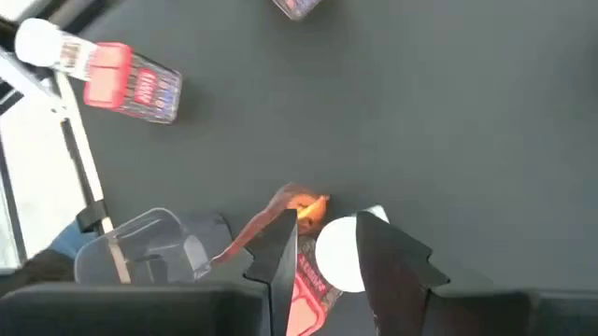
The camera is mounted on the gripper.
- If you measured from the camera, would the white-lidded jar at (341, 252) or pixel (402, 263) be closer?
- Pixel (402, 263).
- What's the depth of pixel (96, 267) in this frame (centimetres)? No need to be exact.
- About 30 cm.
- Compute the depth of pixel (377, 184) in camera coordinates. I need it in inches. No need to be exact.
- About 11 in.
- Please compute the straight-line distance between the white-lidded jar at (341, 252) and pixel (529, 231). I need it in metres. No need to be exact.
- About 0.17 m.
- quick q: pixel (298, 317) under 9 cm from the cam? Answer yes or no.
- No.
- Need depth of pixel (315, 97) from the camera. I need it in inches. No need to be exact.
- About 12 in.
